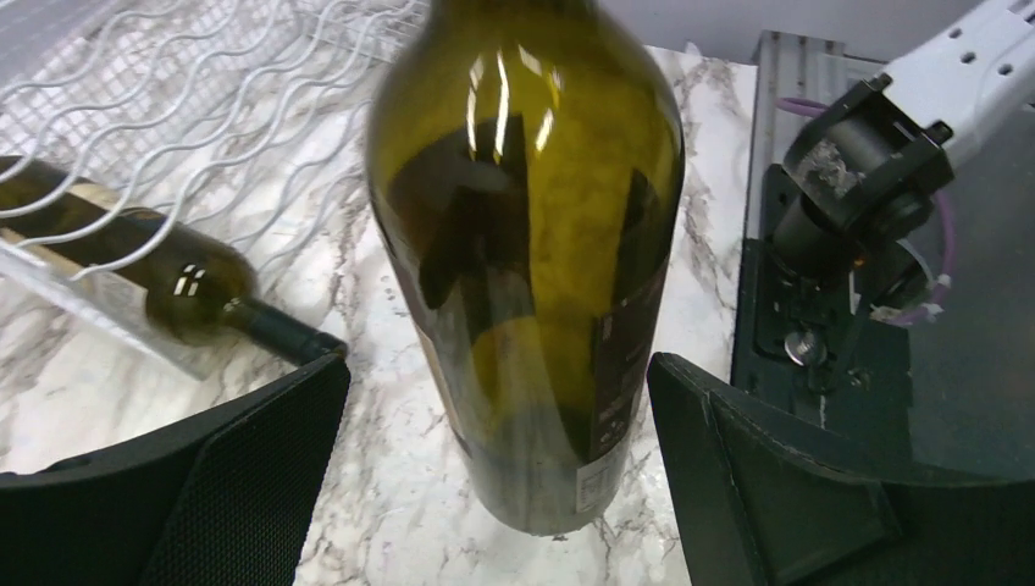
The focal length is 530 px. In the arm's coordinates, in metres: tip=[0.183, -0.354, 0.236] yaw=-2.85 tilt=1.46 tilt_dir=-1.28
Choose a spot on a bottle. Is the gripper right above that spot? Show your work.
Bottle: at (526, 133)
Where the gripper would land: (496, 366)
Offset right in the image ≈ 0.008 m
Offset up in the image ≈ 0.011 m
Image right, in the arm's axes = (cos(yaw), sin(yaw)) = (cos(-2.85), sin(-2.85)) = (-0.958, -0.287)
Image up, in the arm's axes = (-sin(yaw), cos(yaw)) = (0.287, -0.958)
Move = offset right × image right + offset up × image up = 0.008 × (-0.958, -0.287) + 0.011 × (0.287, -0.958) = (-0.005, -0.013) m
Goal = tip + move = (0.183, -0.354) + (-0.005, -0.013) = (0.178, -0.367) m
Distance to move = √((-0.005)² + (-0.013)²) = 0.014 m
Lined up (within 0.02 m)? 0.014 < 0.02, so yes
